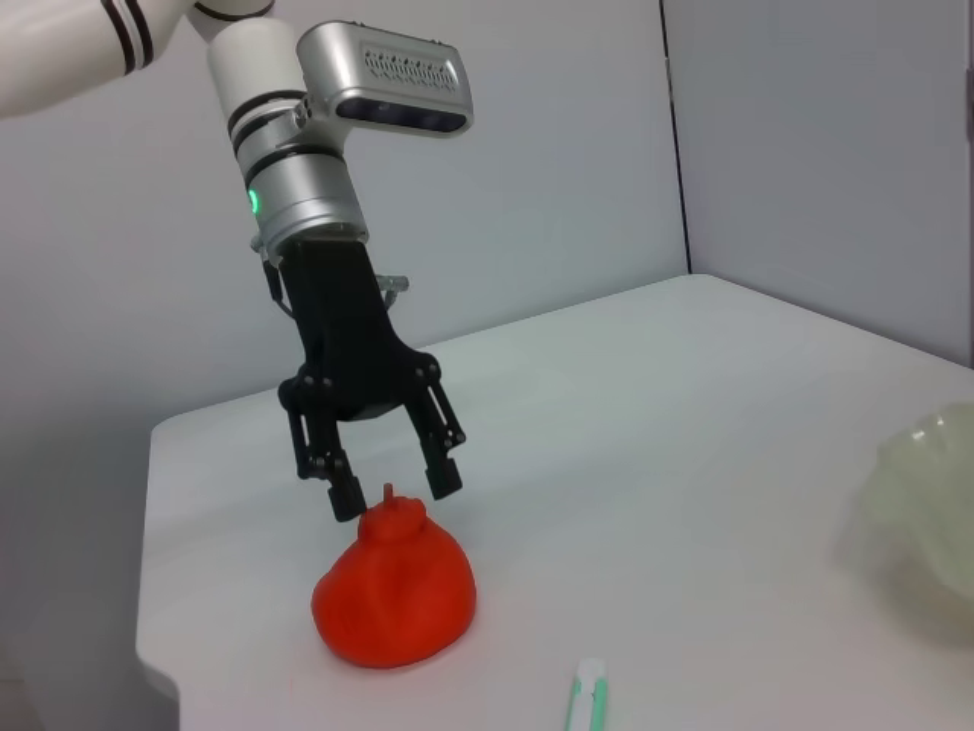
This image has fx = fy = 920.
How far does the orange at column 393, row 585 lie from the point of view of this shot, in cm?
The depth is 45.8 cm.
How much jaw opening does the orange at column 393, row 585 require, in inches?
Probably around 2.9 in.
